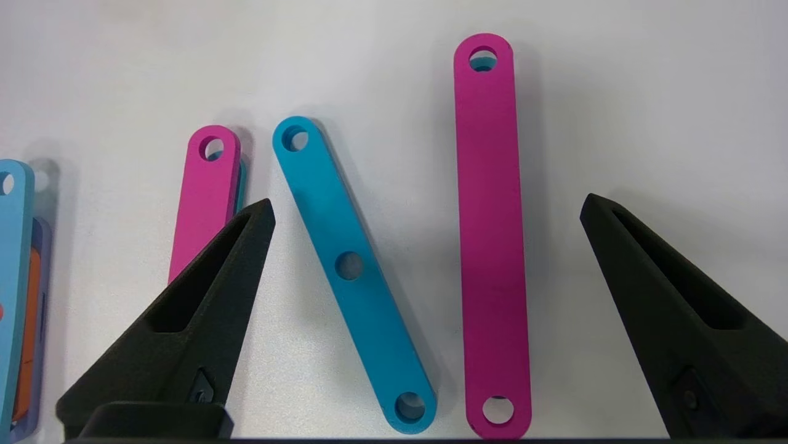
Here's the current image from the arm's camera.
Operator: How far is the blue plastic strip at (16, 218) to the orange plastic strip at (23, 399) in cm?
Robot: Around 6.9 cm
